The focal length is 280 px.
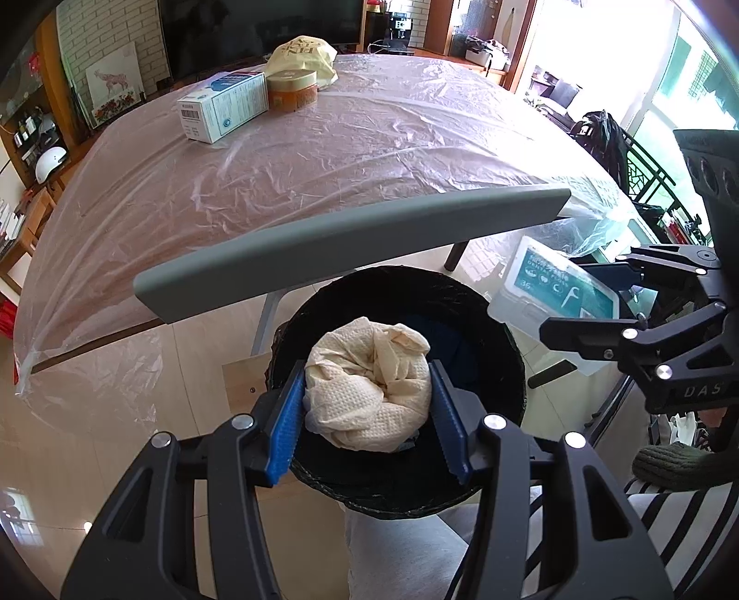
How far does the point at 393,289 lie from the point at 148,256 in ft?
0.715

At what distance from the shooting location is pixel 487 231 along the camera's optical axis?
17.1 centimetres

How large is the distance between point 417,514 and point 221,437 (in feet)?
0.600

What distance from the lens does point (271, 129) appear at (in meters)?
0.198

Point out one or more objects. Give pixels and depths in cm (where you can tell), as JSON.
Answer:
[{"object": "crumpled cream paper towel wad", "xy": [369, 393], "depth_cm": 9.0}, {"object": "yellow bag", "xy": [304, 55]}, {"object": "white-blue box", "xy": [221, 108], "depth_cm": 17.4}, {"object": "round black trash bin", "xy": [485, 318]}, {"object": "orange tub", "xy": [292, 90], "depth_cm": 20.1}]

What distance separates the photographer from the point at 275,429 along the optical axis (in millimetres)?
70

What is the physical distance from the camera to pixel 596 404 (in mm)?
833

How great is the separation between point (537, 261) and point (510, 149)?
158 millimetres

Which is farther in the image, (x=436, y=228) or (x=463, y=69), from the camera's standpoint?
(x=463, y=69)

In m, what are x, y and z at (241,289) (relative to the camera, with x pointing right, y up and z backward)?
(-0.063, 0.006, -0.132)

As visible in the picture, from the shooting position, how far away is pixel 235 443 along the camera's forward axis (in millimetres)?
61

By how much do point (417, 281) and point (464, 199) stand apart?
144 millimetres

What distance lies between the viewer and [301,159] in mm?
176

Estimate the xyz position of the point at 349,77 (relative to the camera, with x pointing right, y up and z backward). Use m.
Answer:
(-0.023, 0.290, -0.282)

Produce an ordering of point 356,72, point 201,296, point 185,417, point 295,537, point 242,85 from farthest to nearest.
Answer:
point 185,417, point 295,537, point 356,72, point 242,85, point 201,296

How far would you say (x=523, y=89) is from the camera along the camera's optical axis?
1.786 meters

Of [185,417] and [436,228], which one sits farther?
[185,417]

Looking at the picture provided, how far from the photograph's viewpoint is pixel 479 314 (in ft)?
0.873
